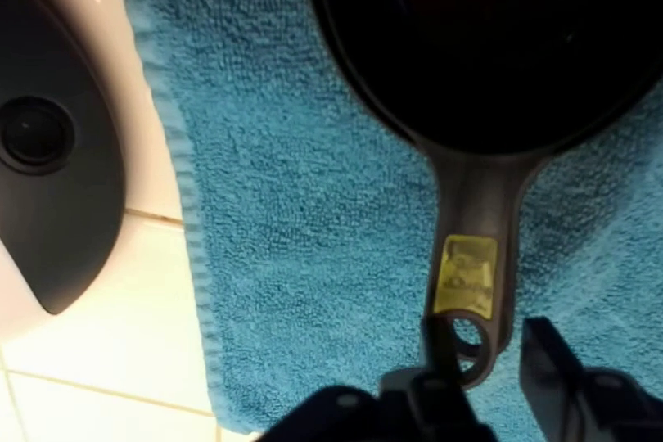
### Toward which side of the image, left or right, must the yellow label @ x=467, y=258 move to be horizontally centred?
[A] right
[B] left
[B]

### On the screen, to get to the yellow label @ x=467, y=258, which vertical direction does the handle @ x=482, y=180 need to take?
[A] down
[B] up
[A]

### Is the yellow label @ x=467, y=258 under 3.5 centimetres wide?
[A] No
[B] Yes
[B]

